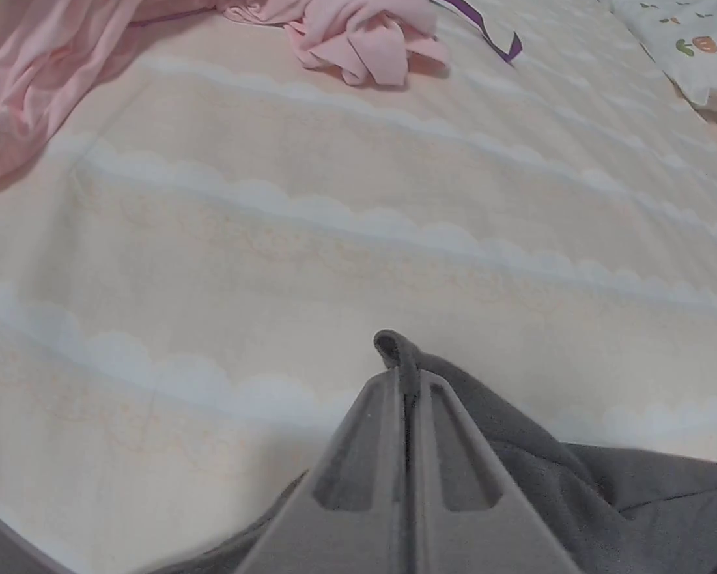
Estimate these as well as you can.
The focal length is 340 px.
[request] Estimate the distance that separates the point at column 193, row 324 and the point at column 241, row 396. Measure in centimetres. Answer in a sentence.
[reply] A string stretched from the point at column 193, row 324 to the point at column 241, row 396 would measure 3.0 cm.
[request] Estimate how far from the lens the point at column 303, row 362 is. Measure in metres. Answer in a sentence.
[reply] The camera is separated from the point at column 303, row 362 by 0.120 m.
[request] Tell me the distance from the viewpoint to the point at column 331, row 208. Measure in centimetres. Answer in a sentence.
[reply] From the lens, the point at column 331, row 208 is about 14.5 cm away.
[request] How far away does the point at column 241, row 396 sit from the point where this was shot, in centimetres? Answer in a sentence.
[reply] From the viewpoint of this photo, the point at column 241, row 396 is 11.3 cm away.
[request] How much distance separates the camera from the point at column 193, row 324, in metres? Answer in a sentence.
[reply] The point at column 193, row 324 has a depth from the camera of 0.118 m.
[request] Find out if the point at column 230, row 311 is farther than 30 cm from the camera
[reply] No
